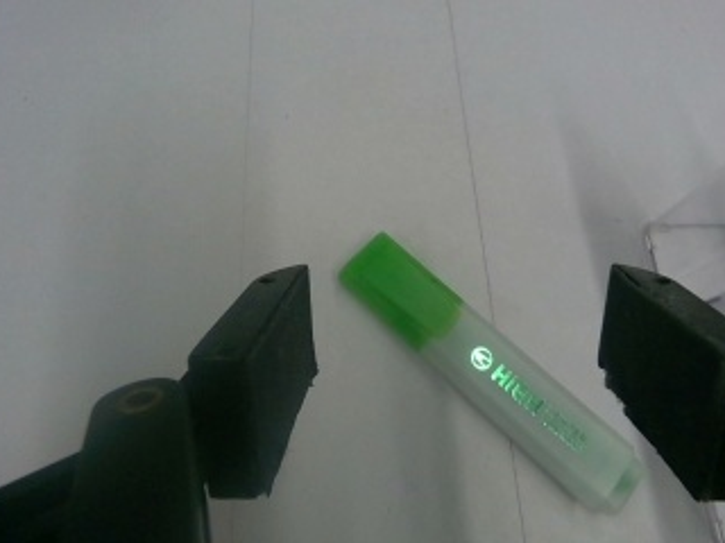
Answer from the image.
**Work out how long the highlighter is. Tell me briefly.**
Around 12.0 cm long.

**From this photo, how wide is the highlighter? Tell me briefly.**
Somewhere near 2.3 cm.

